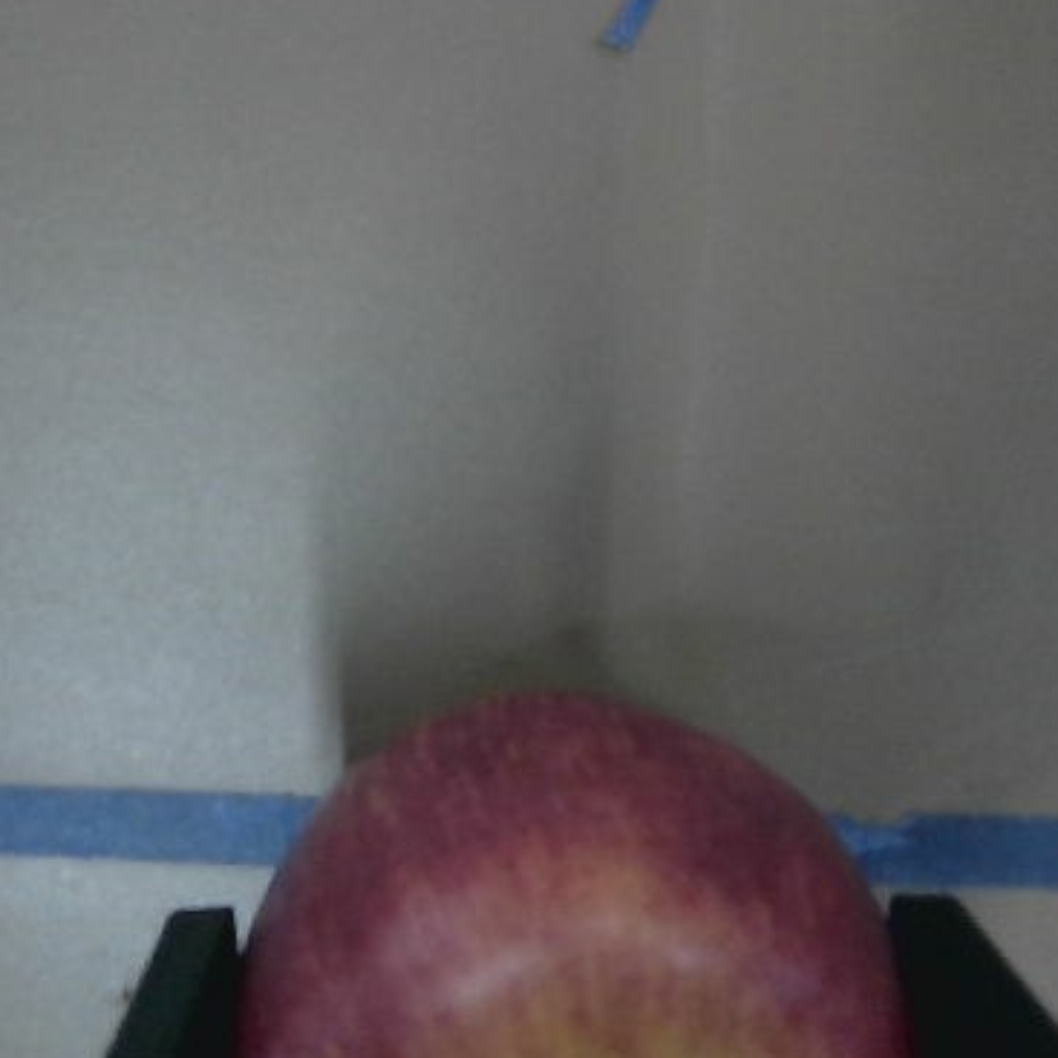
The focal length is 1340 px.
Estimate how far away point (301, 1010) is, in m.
0.125
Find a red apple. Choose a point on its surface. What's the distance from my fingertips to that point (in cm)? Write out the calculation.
Where the fingertips would meet: pixel (557, 955), depth ≈ 16.0 cm
Red apple: pixel (557, 935), depth ≈ 12.5 cm
Ahead = object depth - fingertip depth = 12.5 - 16.0 = -3.5 cm
Right of the fingertips ≈ -0.3 cm
Down from the fingertips ≈ -1.4 cm
Straight-line distance = sqrt(ahead^2 + right^2 + down^2) = sqrt((-3.5)^2 + (-0.3)^2 + (-1.4)^2) = 3.8 cm
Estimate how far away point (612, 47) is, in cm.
16.0
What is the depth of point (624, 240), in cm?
16.3
